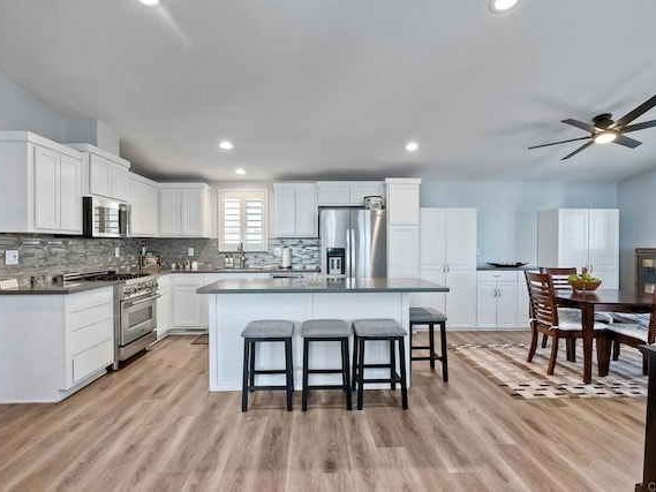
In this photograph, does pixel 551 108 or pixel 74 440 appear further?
pixel 551 108

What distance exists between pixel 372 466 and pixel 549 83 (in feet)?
11.6

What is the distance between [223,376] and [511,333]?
165 inches

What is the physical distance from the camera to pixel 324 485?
1.89 metres

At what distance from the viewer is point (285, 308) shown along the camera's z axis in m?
3.15

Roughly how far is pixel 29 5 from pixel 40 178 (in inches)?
50.1

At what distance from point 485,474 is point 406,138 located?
3.51 meters

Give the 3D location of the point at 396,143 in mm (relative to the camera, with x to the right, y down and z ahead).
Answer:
(845, -1284, 4488)

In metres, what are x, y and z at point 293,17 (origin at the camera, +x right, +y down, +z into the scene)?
(-0.24, -1.59, 2.49)

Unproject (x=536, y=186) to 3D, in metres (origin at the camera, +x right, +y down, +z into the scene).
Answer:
(3.46, -1.00, 6.03)

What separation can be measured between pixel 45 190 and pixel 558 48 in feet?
14.4

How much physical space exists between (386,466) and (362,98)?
10.1 ft

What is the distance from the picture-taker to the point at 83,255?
402 cm

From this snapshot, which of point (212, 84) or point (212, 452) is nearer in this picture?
point (212, 452)

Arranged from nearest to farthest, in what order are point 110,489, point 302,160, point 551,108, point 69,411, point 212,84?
point 110,489, point 69,411, point 212,84, point 551,108, point 302,160

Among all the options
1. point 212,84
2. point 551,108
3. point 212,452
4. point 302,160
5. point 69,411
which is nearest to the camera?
point 212,452

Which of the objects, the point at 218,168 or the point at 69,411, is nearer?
the point at 69,411

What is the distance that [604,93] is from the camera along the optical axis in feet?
11.6

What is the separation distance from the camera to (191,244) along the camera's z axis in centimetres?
575

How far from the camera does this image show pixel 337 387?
106 inches

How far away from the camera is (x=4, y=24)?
2.42m

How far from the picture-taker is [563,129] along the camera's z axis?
422 centimetres

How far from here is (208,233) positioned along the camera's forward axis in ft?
18.2
